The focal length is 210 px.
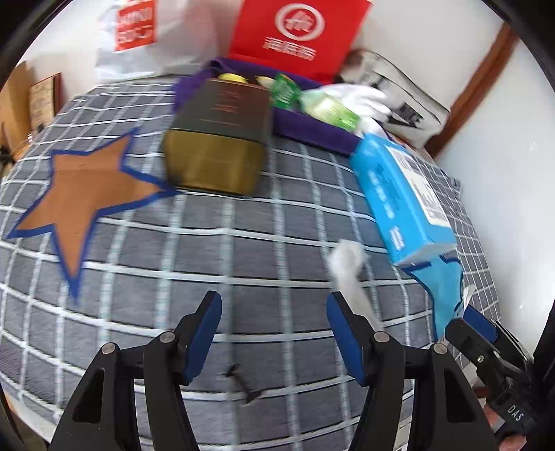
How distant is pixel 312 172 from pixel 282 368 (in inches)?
7.92

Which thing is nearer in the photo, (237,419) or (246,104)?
(237,419)

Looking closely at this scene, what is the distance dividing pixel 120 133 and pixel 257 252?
0.709 feet

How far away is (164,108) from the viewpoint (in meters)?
0.217

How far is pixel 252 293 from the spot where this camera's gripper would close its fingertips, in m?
0.021

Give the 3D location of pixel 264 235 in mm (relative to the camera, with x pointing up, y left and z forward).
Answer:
(5, 8, 172)

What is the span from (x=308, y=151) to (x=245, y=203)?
4.92 inches

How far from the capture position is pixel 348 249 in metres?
0.165

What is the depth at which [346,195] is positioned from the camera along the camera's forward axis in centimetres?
23.2

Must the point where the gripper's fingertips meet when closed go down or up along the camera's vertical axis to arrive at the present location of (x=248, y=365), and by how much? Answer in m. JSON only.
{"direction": "down", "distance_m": 0.046}

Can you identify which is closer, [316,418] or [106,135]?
[316,418]

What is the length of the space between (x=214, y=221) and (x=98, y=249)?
0.322ft

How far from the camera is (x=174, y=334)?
0.073 m

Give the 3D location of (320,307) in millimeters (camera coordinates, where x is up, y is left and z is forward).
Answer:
(-51, -35, 156)

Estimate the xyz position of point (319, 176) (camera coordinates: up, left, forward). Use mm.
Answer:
(75, -52, 235)

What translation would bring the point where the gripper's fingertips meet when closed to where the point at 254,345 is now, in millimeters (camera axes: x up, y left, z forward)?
(-34, 13, -2)

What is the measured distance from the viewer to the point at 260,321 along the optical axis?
137 millimetres

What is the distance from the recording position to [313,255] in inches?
7.01

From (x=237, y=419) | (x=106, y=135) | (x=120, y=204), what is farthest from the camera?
(x=106, y=135)

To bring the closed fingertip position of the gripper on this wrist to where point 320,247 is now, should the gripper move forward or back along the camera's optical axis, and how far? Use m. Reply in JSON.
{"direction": "forward", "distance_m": 0.054}

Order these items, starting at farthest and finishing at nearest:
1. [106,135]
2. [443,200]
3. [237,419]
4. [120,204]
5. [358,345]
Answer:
[443,200] → [106,135] → [120,204] → [237,419] → [358,345]

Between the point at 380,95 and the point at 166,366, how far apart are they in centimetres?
38.2

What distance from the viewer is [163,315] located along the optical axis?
0.118 metres

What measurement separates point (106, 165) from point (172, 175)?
8.4cm

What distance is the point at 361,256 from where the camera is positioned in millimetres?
168

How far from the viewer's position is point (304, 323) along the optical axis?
14.6cm

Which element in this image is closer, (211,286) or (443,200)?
(211,286)
